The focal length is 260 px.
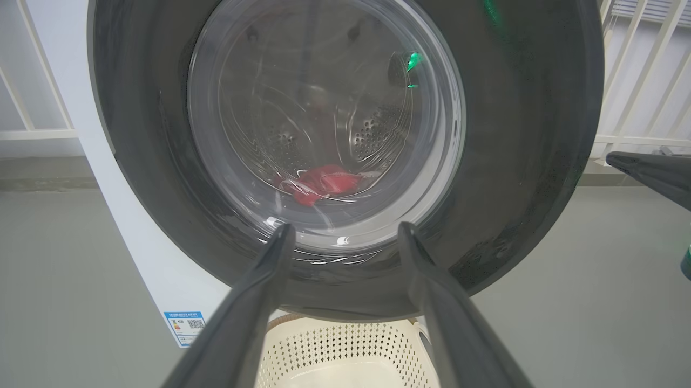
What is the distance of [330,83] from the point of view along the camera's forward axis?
362mm

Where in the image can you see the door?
[518,162]

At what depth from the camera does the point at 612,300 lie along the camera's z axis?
2.296 feet

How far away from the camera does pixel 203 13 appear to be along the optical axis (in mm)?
277

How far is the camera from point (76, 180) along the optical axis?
3.890 ft

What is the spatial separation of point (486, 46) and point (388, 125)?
15.4 centimetres

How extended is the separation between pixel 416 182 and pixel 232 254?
0.291 meters

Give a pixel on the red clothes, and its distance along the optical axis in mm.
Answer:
(321, 184), 453 mm

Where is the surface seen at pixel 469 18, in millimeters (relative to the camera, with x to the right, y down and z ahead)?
(129, -197, 264)

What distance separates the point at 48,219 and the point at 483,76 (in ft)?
5.044

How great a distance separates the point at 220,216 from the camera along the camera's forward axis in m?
0.374

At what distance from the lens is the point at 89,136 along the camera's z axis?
0.317 metres

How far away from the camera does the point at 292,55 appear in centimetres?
33.3

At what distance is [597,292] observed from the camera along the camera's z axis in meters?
0.730

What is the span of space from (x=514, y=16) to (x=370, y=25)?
15.1cm

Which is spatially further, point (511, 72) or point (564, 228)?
point (564, 228)

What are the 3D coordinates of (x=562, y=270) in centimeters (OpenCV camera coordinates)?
(68.5, 19.5, 80.9)

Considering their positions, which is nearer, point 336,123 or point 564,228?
point 336,123

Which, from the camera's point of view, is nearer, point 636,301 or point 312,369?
point 312,369
